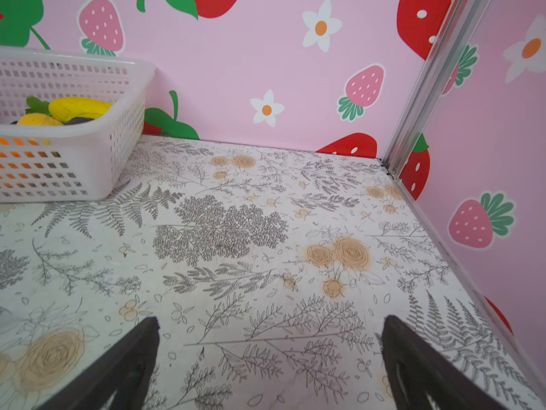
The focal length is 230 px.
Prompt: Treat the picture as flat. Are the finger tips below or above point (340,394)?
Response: above

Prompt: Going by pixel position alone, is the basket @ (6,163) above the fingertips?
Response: yes

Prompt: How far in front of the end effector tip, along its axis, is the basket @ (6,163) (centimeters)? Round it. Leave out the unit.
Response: 15

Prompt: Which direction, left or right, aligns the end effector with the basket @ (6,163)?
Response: left

